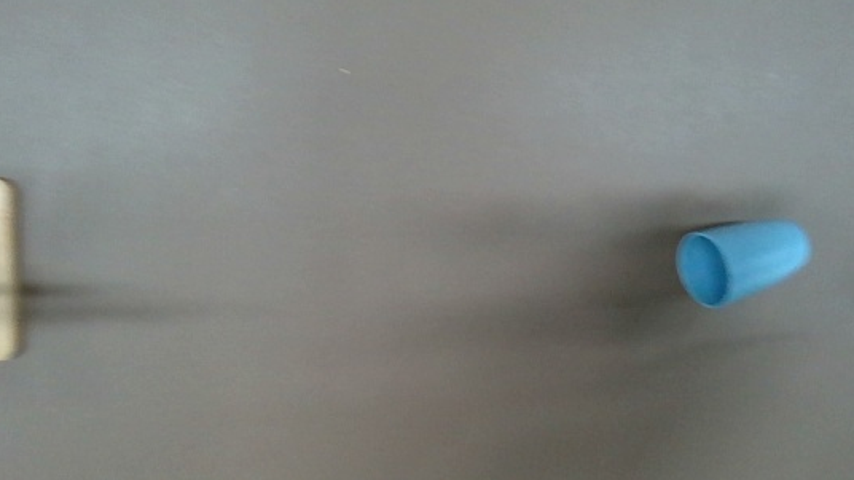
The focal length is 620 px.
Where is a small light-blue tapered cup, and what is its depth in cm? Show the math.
Location: (728, 262)
Edges: (681, 278), (807, 236)
Span in the image = √((807 − 681)² + (278 − 236)²) = 133 px
Physical span ≈ 13.3 cm
Distance = focal length × physical span ÷ span in the image = 620 × 13.3 ÷ 133 = 62.0 cm
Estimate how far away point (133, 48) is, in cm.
51.6
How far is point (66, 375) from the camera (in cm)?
56.4
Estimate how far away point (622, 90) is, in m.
0.599
